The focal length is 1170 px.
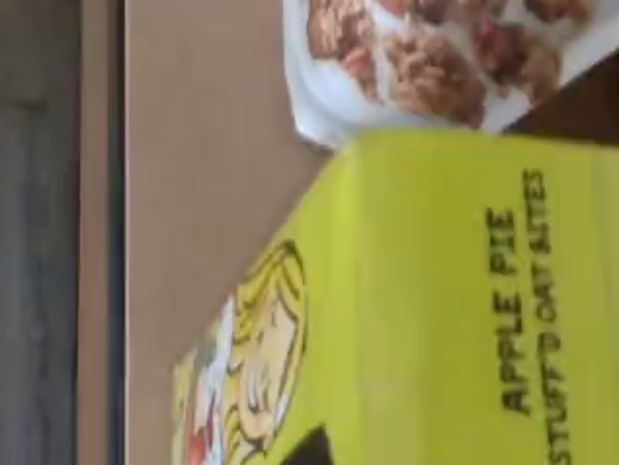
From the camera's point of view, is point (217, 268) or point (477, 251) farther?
point (217, 268)

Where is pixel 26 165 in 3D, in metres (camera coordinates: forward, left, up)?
(1.089, 0.264, 0.063)

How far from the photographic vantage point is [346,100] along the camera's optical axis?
305 mm

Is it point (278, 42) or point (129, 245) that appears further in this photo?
point (278, 42)

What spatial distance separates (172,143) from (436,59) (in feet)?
0.270

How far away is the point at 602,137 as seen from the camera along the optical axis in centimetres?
34.6

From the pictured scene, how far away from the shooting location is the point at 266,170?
0.325 metres

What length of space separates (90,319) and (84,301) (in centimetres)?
1.7

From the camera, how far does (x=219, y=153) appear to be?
32.3 cm

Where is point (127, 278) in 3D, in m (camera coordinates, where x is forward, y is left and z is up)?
(0.307, 0.048, -0.012)

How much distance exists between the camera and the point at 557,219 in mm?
162

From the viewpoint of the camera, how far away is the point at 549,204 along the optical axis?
0.163 meters

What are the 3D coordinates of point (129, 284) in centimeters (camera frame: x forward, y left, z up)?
(30.5, 4.7, -1.4)

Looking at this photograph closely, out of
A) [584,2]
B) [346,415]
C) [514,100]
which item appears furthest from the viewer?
[514,100]

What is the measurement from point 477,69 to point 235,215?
0.082 metres

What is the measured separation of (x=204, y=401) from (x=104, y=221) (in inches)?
30.32

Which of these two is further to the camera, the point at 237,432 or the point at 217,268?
the point at 217,268

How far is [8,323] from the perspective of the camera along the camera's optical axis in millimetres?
1032

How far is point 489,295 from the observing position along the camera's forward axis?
15.6 cm

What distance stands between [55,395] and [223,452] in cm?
83.5

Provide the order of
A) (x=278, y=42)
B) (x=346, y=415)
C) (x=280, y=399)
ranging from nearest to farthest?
(x=346, y=415)
(x=280, y=399)
(x=278, y=42)

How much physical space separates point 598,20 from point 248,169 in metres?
0.118

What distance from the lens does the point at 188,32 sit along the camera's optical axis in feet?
1.097
